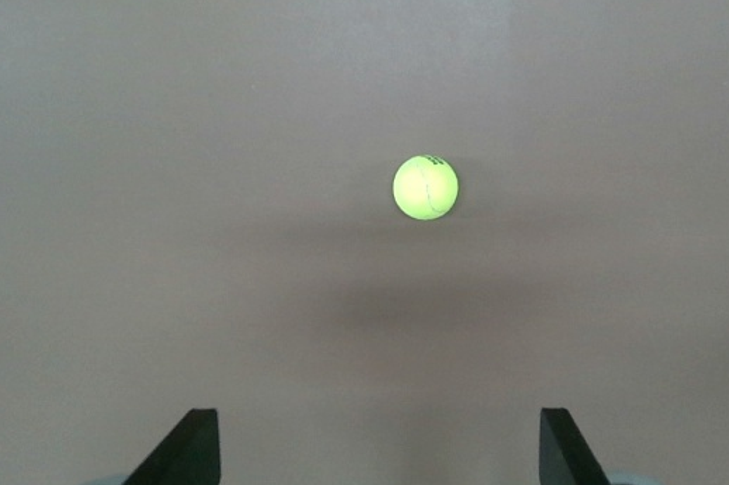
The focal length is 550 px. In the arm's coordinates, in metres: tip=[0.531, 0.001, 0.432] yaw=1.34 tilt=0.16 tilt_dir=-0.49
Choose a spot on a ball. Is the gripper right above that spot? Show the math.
Ball: at (425, 186)
Spot straight below the gripper: (420, 182)
Gap right in the image ≈ 0.005 m
Gap up in the image ≈ -0.004 m
Image right, in the arm's axes = (cos(yaw), sin(yaw)) = (cos(1.34), sin(1.34)) = (0.229, 0.973)
Image up, in the arm's axes = (-sin(yaw), cos(yaw)) = (-0.973, 0.229)
Move = gap right × image right + gap up × image up = 0.005 × (0.229, 0.973) + (-0.004) × (-0.973, 0.229) = (0.005, 0.004) m
Goal = tip + move = (0.531, 0.001) + (0.005, 0.004) = (0.536, 0.005) m
Length of the move = √(0.005² + 0.004²) = 0.006 m
Lined up (within 0.02 m)? 0.006 < 0.02, so yes
